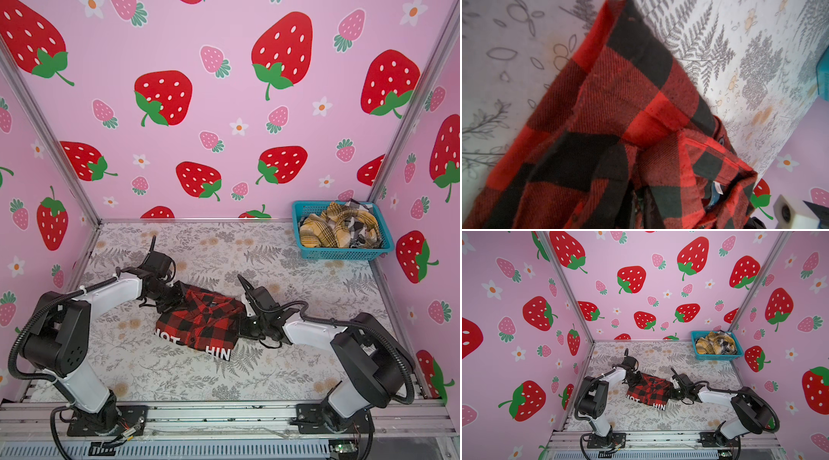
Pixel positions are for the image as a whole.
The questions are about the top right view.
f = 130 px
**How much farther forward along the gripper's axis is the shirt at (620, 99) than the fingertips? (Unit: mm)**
14 millimeters

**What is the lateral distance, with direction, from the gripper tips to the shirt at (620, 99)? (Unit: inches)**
Left by 0.4 inches

